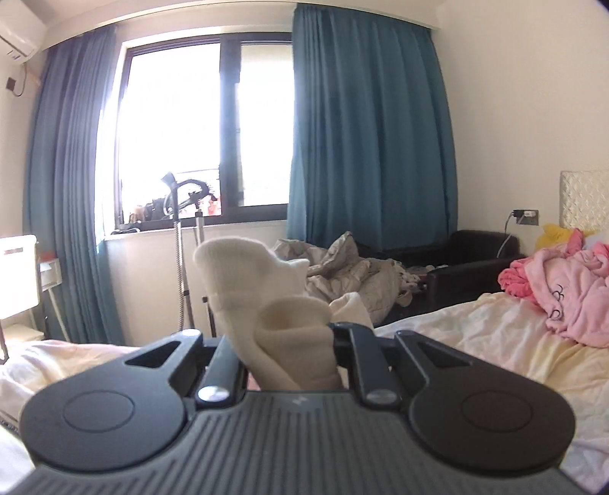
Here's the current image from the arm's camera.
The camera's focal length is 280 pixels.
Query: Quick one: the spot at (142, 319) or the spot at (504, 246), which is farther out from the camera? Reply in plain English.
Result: Out of the spot at (504, 246) and the spot at (142, 319), the one further from the camera is the spot at (142, 319).
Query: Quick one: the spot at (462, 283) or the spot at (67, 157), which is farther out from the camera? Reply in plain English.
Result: Out of the spot at (67, 157) and the spot at (462, 283), the one further from the camera is the spot at (67, 157).
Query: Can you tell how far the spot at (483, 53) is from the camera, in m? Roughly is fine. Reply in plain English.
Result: The camera depth at the spot at (483, 53) is 1.2 m.
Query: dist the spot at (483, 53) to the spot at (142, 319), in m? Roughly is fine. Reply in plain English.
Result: Measured in 3D, the distance from the spot at (483, 53) to the spot at (142, 319) is 2.8 m.
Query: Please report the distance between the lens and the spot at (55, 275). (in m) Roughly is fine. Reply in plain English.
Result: The range from the camera to the spot at (55, 275) is 1.3 m.
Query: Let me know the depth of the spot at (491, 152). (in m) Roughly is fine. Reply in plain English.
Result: Measured from the camera, the spot at (491, 152) is 1.4 m away.
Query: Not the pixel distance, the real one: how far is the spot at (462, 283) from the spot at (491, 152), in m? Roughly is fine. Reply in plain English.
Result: The distance separating the spot at (462, 283) and the spot at (491, 152) is roughly 1.0 m.
